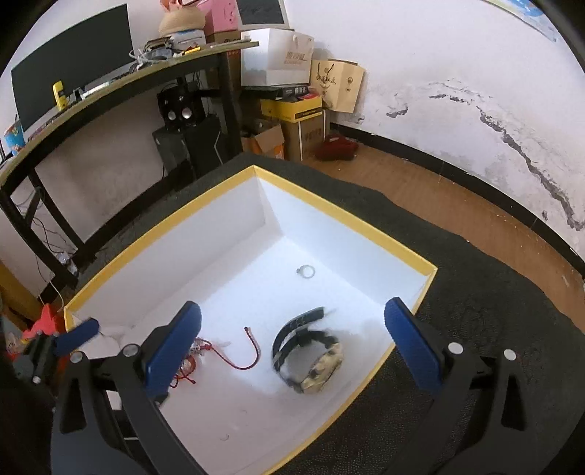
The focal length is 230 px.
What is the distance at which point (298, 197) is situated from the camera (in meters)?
0.242

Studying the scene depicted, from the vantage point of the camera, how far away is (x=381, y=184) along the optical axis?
1132mm

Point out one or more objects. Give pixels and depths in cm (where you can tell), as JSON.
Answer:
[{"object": "small silver ring", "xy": [306, 271]}, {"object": "black desk", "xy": [121, 84]}, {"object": "dark mat", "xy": [475, 311], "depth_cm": 22.4}, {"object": "dark strap", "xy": [283, 336], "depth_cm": 22.2}, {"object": "cracked white wall", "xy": [457, 73]}]

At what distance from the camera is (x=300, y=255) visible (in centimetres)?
30.5

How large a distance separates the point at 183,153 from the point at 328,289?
3.019ft

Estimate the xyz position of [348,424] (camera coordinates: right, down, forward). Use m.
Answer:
(0.055, 0.187, 0.165)

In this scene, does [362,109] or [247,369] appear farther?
[362,109]

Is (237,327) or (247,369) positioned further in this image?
(237,327)

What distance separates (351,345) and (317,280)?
0.092m

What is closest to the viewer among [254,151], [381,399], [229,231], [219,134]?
[381,399]

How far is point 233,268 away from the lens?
29.9 centimetres

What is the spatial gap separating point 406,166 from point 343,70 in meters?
0.718

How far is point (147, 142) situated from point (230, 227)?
1.081 metres

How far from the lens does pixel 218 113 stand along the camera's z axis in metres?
1.021

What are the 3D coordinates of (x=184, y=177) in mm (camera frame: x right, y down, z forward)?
(-553, -316, 1012)

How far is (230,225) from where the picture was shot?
29.4 centimetres

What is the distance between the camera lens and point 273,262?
0.986 feet

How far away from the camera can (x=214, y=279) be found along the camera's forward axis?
0.288 meters
